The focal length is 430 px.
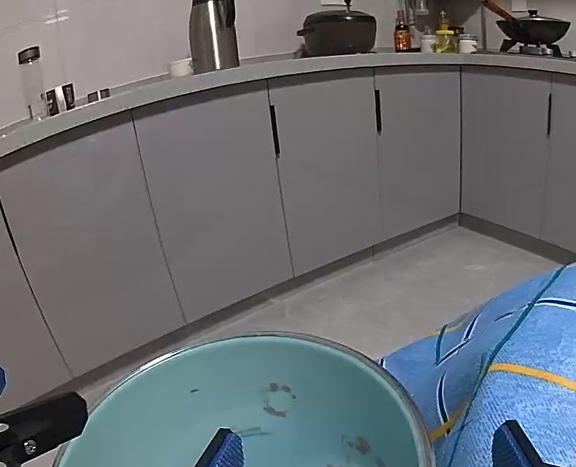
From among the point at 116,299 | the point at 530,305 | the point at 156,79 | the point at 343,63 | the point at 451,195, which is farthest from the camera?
the point at 451,195

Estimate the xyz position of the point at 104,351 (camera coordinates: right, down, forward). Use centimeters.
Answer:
(-54.8, 31.5, 115.0)

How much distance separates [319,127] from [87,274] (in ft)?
2.612

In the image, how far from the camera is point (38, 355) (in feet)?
3.383

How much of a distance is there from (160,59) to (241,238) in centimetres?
83.2

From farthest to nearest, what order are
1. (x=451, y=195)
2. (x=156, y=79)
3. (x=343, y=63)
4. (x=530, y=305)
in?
(x=451, y=195) > (x=156, y=79) > (x=343, y=63) > (x=530, y=305)

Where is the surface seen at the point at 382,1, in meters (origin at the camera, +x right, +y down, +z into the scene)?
(0.411, -1.192, 1.918)

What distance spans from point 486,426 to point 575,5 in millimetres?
2071

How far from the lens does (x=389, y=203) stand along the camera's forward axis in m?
1.557

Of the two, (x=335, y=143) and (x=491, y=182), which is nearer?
(x=335, y=143)

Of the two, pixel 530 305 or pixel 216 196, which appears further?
pixel 216 196

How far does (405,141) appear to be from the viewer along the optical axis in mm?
1506

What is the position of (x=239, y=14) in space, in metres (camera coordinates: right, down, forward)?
(-0.233, -0.917, 1.632)

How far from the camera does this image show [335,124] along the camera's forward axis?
1.345 metres

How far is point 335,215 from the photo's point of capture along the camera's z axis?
1.449 metres

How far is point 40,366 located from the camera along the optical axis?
1.041 m

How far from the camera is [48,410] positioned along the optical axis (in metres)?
0.133

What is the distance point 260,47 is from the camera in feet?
5.656

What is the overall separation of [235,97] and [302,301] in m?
0.698

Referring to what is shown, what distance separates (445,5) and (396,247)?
1.374 m

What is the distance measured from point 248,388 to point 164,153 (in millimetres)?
913

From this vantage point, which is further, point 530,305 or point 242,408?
point 242,408

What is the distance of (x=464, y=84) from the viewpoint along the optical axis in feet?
5.095
